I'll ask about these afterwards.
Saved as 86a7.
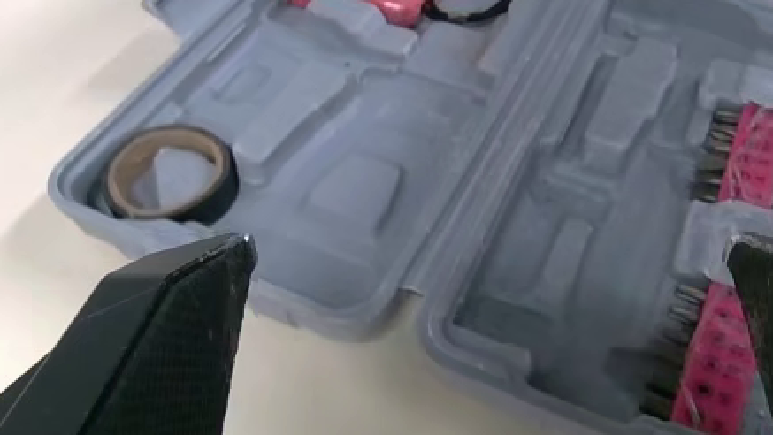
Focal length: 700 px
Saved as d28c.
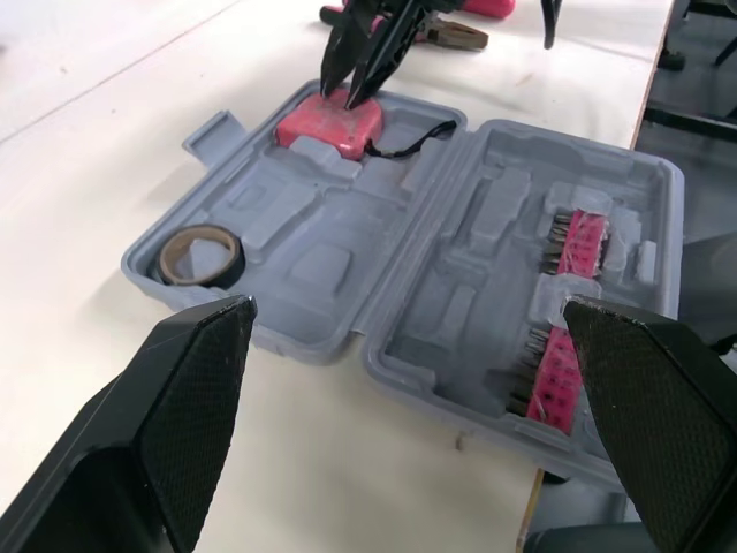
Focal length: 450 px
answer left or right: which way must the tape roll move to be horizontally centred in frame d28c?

Right

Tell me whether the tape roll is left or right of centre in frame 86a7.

Left

